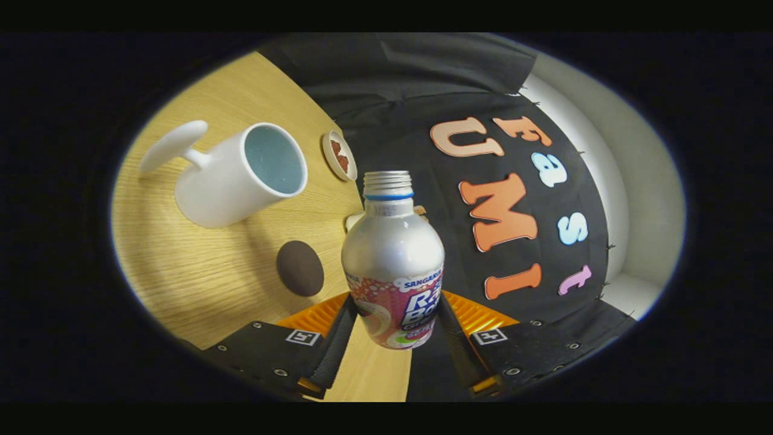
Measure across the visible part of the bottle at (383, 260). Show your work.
Real size ≈ 5.9 cm
Endpoints: (341, 260), (444, 260)
Apparent size = 444 − 341 = 103 px
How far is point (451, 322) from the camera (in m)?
0.098
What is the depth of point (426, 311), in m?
0.118
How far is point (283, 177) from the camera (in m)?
0.132
